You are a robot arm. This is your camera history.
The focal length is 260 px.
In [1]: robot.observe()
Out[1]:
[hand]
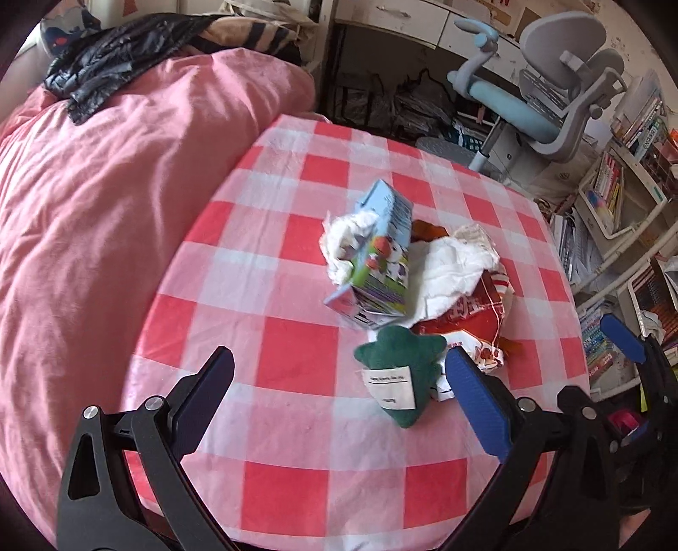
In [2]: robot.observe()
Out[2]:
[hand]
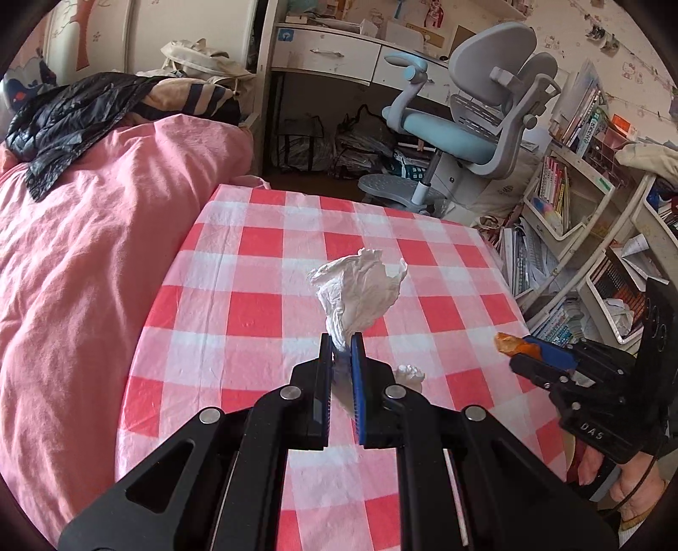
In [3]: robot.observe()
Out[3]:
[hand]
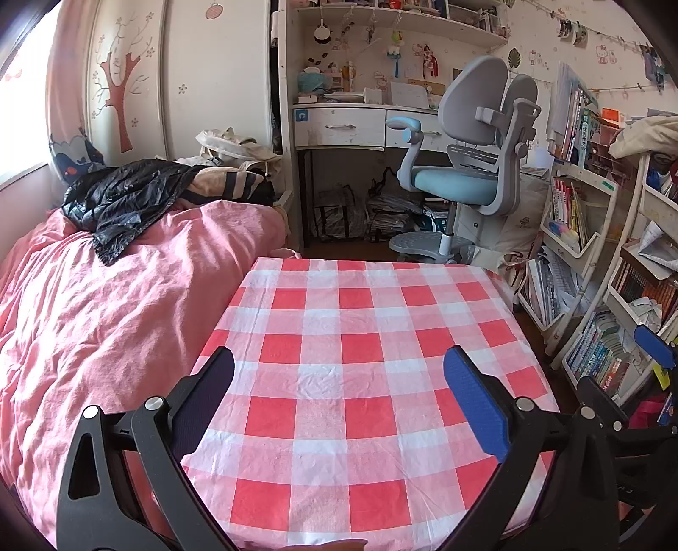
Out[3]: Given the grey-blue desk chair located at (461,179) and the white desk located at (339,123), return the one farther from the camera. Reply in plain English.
The white desk is deeper.

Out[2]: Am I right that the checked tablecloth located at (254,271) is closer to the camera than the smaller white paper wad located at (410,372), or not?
no

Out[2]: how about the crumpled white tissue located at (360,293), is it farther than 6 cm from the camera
yes

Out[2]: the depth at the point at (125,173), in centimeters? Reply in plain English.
Maybe 27.9 cm.

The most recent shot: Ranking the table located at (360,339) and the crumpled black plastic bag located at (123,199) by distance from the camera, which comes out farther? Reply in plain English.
The crumpled black plastic bag, by depth.

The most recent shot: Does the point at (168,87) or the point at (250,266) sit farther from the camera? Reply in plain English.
Looks like the point at (168,87).

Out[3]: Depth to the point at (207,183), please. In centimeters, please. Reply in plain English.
Depth: 65.2 cm.

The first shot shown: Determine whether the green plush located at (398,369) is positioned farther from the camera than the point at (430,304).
no

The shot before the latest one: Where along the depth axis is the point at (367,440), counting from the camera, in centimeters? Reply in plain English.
Depth: 6.4 cm.

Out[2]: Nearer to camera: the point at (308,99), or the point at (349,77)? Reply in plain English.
Looks like the point at (349,77).

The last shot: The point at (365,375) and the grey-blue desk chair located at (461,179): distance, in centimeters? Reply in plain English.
Close to 65.4 cm.

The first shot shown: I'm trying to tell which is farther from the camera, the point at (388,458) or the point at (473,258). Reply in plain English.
the point at (473,258)

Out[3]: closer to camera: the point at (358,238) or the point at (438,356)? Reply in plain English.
Closer: the point at (438,356)

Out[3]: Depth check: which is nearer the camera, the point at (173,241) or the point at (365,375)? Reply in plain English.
Closer: the point at (365,375)

